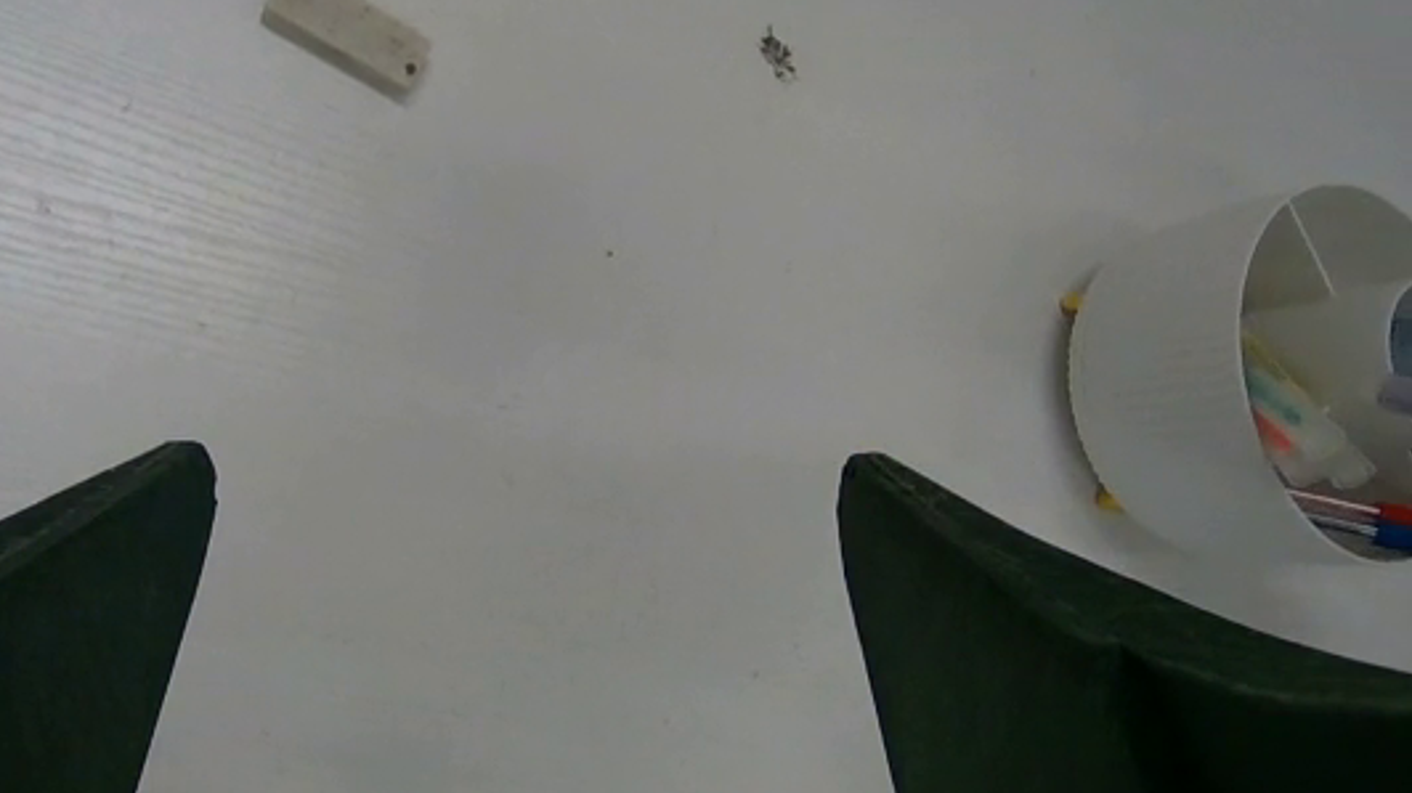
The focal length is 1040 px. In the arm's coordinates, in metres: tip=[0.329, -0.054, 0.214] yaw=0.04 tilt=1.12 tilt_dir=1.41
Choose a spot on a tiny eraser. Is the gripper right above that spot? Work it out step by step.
Tiny eraser: at (311, 9)
Going straight down, the gripper lands at: (294, 516)
Gap right in the image ≈ -0.007 m
Gap up in the image ≈ 0.165 m
Image right, in the arm's axes = (cos(yaw), sin(yaw)) = (cos(0.04), sin(0.04)) = (0.999, 0.040)
Image up, in the arm's axes = (-sin(yaw), cos(yaw)) = (-0.040, 0.999)
Move = gap right × image right + gap up × image up = -0.007 × (0.999, 0.040) + 0.165 × (-0.040, 0.999) = (-0.014, 0.165) m
New position = tip + move = (0.329, -0.054) + (-0.014, 0.165) = (0.315, 0.111) m
Length of the move = √((-0.014)² + 0.165²) = 0.166 m
Lined up (within 0.02 m)? 0.166 ≥ 0.02, so no
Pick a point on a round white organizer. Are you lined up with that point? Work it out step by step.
Round white organizer: at (1315, 266)
Going straight down, the gripper lands at: (294, 516)
Gap right in the image ≈ 0.378 m
Gap up in the image ≈ 0.103 m
Image right, in the arm's axes = (cos(yaw), sin(yaw)) = (cos(0.04), sin(0.04)) = (0.999, 0.040)
Image up, in the arm's axes = (-sin(yaw), cos(yaw)) = (-0.040, 0.999)
Move = gap right × image right + gap up × image up = 0.378 × (0.999, 0.040) + 0.103 × (-0.040, 0.999) = (0.374, 0.118) m
New position = tip + move = (0.329, -0.054) + (0.374, 0.118) = (0.703, 0.064) m
Length of the move = √(0.374² + 0.118²) = 0.392 m
Lined up (within 0.02 m)? 0.392 ≥ 0.02, so no
